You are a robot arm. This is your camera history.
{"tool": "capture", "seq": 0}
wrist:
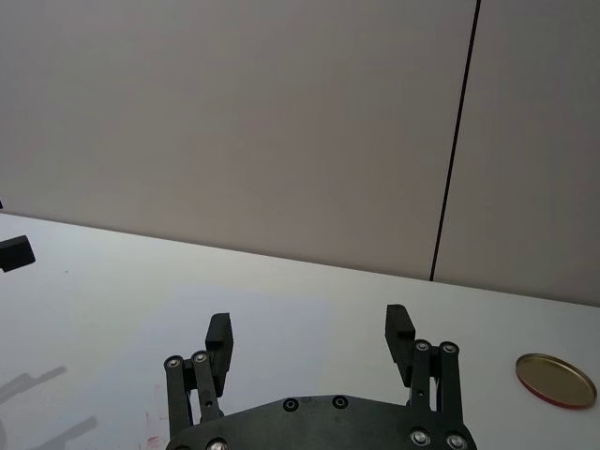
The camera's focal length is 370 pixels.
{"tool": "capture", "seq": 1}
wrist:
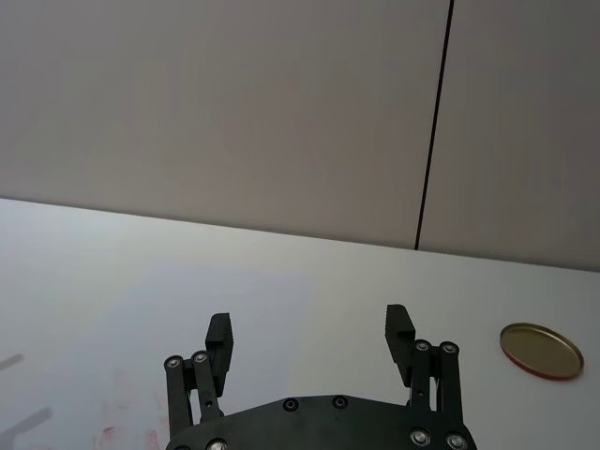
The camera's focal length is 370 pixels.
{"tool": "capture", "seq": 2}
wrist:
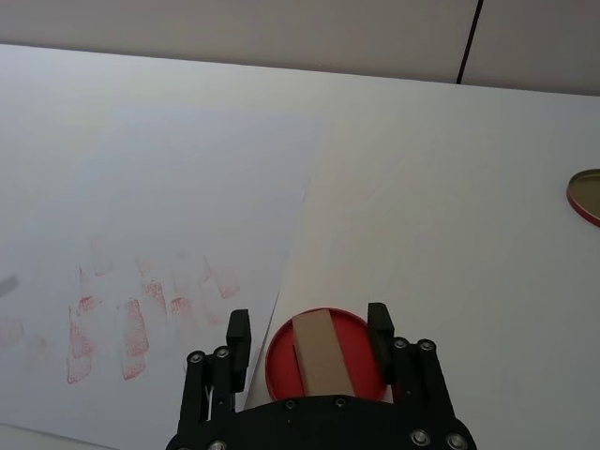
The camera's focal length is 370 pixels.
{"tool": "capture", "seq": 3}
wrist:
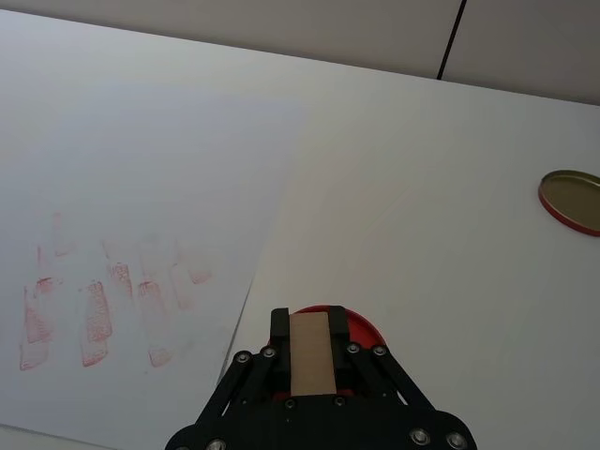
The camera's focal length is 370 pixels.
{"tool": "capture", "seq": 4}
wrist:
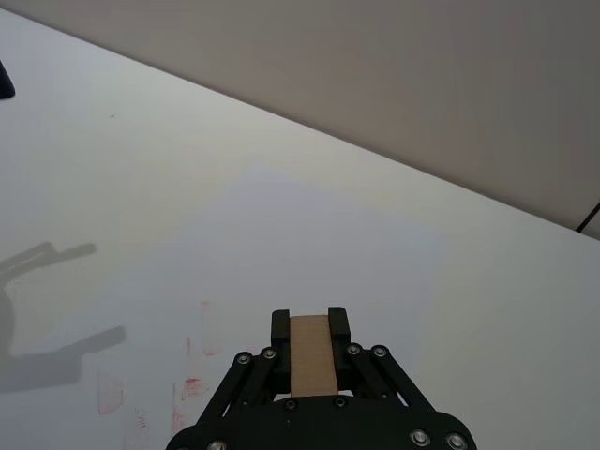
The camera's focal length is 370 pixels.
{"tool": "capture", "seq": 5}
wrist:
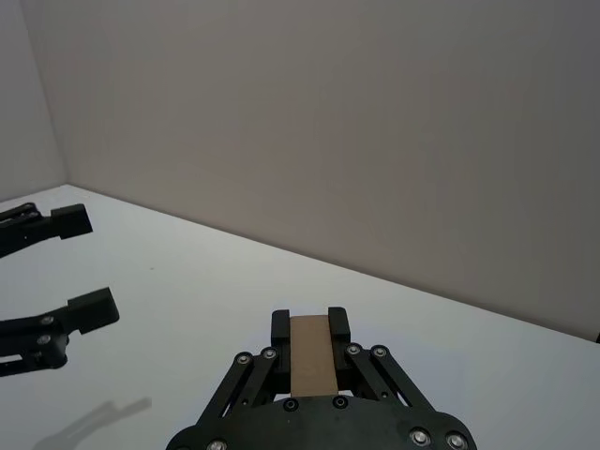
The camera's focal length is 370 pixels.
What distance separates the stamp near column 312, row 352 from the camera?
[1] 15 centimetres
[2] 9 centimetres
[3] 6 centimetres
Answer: 1
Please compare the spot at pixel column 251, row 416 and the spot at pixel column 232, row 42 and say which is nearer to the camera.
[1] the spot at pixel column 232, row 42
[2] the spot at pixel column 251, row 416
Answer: 2
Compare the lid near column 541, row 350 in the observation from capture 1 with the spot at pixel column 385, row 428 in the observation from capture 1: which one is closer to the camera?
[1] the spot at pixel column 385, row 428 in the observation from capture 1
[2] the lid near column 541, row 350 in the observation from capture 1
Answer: 1
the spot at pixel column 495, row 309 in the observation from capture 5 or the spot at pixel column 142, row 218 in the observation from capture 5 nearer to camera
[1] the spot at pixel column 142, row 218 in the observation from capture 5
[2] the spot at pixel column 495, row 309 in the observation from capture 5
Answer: 2
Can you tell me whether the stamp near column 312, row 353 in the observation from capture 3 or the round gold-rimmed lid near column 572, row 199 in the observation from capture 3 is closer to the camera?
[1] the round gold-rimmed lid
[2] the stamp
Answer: 2
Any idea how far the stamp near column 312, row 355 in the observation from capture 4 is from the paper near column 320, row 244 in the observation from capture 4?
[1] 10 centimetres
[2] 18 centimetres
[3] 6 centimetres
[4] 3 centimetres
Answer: 2
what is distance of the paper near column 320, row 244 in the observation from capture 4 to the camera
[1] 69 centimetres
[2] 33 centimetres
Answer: 2
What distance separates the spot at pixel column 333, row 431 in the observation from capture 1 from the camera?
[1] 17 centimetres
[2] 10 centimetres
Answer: 2
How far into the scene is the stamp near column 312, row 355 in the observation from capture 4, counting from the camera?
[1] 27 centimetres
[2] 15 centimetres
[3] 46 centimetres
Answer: 2
